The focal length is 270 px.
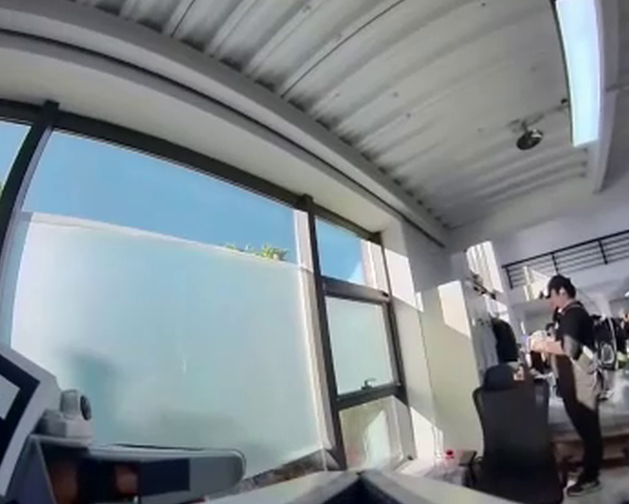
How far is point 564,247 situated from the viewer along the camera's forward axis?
15.567 feet

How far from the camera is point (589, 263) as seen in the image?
4.315 metres

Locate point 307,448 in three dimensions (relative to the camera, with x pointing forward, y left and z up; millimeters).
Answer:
(1351, 81, -1130)

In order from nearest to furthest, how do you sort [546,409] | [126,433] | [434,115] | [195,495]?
[195,495]
[126,433]
[546,409]
[434,115]

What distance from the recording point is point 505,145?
195.7 cm

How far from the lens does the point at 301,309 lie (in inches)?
69.67

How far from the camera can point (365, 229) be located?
2.605 metres

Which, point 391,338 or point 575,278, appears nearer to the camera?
point 391,338

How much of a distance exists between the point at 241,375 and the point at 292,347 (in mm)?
381

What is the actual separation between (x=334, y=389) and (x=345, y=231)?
134.4cm

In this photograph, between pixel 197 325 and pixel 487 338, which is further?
pixel 487 338

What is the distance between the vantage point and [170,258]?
1338 mm

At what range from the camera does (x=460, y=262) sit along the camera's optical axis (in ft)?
11.791

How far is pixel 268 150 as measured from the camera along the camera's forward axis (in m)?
1.689

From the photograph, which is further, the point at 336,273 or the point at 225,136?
the point at 336,273

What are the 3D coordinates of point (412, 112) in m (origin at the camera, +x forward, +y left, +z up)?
(1.779, -0.617, 0.965)

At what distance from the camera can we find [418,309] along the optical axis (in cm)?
217.0

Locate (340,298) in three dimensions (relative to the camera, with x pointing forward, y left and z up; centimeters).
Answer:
(200.8, -18.4, -33.7)

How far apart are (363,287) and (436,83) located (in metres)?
1.523

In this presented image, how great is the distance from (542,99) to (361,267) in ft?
6.351

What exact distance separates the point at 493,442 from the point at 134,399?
199.2cm

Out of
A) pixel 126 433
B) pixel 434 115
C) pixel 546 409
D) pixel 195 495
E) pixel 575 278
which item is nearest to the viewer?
pixel 195 495

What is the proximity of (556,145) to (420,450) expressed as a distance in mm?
2895
